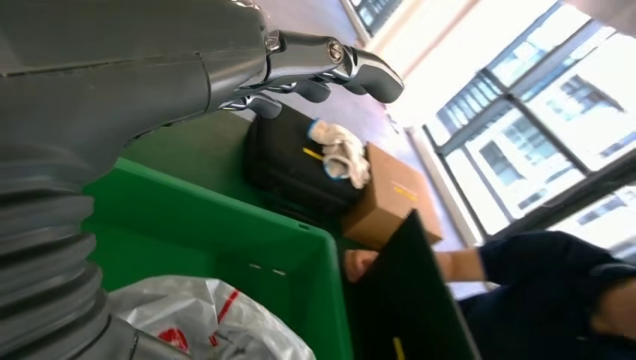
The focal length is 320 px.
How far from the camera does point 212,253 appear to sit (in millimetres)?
490
